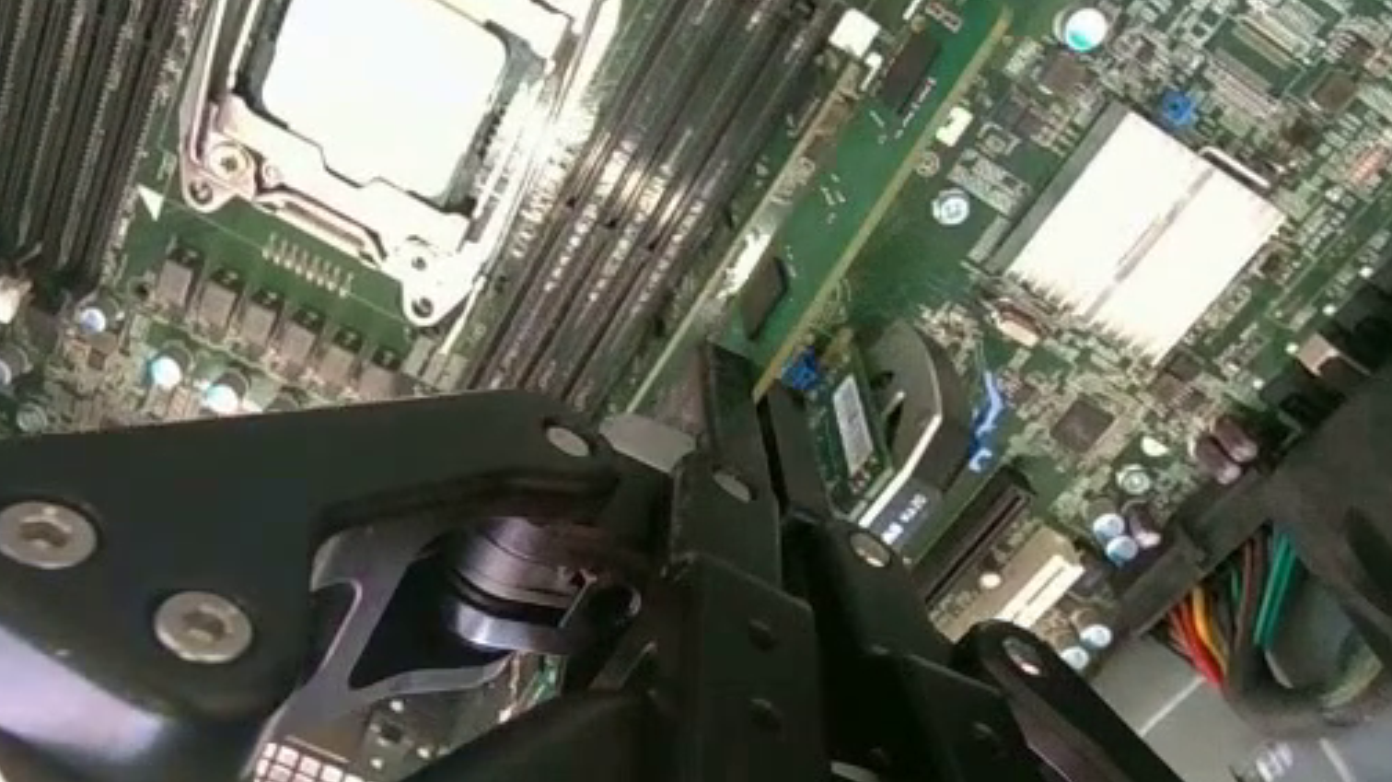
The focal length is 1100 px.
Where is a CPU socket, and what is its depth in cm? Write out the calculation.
Position in the image: (399, 56)
Edge pixels: (211, 13), (565, 131)
Span in pixels = √((565 − 211)² + (131 − 13)²) = 373 px
Actual span ≈ 7.7 cm
Distance from the camera = focal length × actual span ÷ span in pixels = 1100 × 7.7 ÷ 373 = 22.7 cm
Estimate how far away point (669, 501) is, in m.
0.13
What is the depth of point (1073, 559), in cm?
27.6
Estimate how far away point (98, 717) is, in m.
0.07
